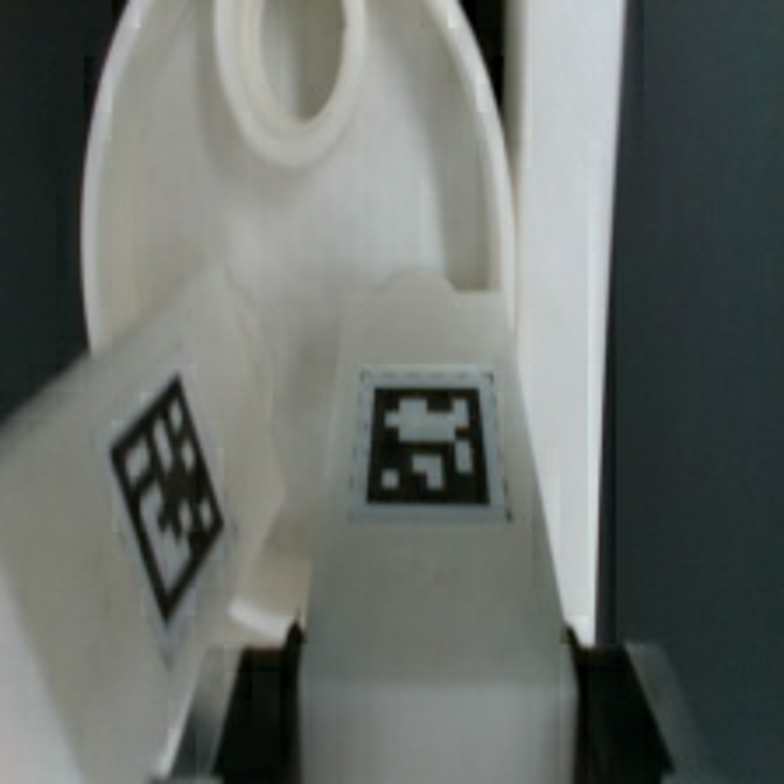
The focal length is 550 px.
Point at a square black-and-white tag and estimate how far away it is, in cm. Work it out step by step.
Pixel: (425, 442)
Edges: (355, 444), (498, 444)
Size in the image = 498 - 355 = 143 px
True size ≈ 2.3 cm
Depth = focal length * true size / size in the image = 550 * 2.3 / 143 = 8.8 cm
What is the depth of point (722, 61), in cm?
14.8
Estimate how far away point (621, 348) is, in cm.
16.1
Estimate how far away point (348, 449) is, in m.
0.086
